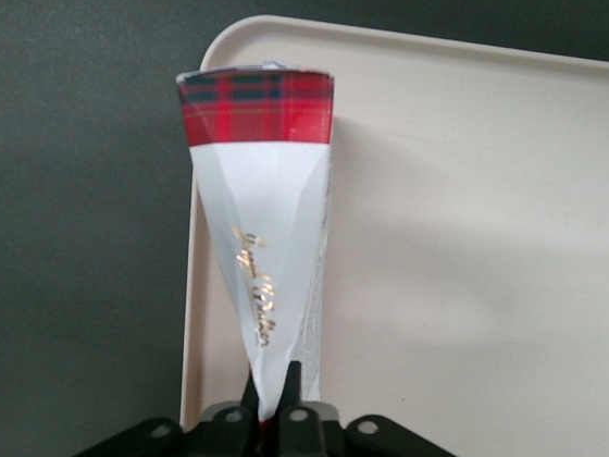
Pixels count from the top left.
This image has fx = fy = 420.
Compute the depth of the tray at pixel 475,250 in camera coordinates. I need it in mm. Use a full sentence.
Along the camera's viewing axis, the tray at pixel 475,250 is 243 mm out.

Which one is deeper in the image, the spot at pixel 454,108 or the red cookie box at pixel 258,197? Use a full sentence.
Comparing the spot at pixel 454,108 and the red cookie box at pixel 258,197, the more distant object is the spot at pixel 454,108.

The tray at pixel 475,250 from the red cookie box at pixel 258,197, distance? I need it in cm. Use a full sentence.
The real-world distance between the tray at pixel 475,250 and the red cookie box at pixel 258,197 is approximately 16.7 cm.

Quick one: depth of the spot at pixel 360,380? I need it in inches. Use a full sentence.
Seen from the camera, the spot at pixel 360,380 lies at a depth of 9.9 in.

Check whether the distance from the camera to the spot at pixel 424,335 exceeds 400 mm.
no

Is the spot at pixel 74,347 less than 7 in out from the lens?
no

